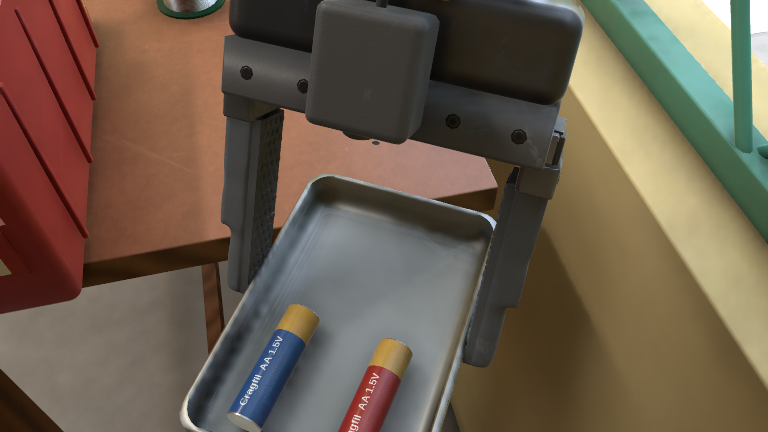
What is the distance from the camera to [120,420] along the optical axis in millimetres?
1079

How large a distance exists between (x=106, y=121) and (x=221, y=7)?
14.2 cm

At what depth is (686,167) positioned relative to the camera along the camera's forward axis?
0.416 m

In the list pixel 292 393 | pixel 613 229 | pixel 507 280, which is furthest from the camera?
pixel 613 229

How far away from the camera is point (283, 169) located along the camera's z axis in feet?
1.307

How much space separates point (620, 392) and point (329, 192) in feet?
0.974

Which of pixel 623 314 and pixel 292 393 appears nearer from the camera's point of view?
pixel 292 393

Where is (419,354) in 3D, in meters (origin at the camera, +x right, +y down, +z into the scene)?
(0.014, 0.055, 0.260)

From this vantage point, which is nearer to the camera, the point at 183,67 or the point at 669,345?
the point at 669,345

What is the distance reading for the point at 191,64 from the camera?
1.520ft

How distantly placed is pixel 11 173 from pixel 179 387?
36.27 inches

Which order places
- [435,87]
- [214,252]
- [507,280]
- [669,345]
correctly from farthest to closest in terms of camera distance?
[669,345]
[214,252]
[507,280]
[435,87]

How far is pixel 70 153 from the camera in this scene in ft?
1.183

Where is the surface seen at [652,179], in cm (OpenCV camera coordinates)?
(16.9, -2.3, 40.9)

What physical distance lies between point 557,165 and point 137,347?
1104 mm

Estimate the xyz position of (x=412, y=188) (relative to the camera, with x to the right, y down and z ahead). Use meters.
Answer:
(0.017, -0.016, 0.388)

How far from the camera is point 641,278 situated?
0.419 m

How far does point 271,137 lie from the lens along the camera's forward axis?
0.248 meters

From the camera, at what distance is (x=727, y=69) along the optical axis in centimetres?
47.9

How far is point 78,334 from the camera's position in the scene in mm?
1181

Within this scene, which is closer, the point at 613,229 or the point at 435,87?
the point at 435,87

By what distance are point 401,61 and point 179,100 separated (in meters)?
0.300

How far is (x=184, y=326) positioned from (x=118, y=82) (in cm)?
81.7
